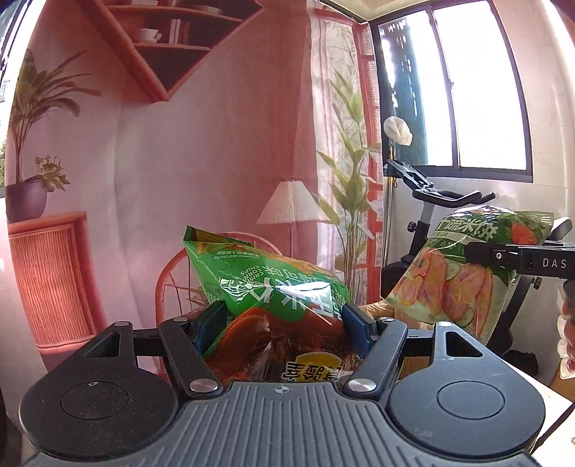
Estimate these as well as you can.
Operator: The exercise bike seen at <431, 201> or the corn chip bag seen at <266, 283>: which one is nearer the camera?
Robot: the corn chip bag
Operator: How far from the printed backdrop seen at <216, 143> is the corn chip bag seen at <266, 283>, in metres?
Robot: around 0.566 m
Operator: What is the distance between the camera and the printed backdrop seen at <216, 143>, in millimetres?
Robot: around 608 mm
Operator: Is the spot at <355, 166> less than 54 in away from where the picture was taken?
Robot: yes
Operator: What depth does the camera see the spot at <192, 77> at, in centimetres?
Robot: around 53.6 cm
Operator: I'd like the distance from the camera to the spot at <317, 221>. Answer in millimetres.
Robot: around 830 mm
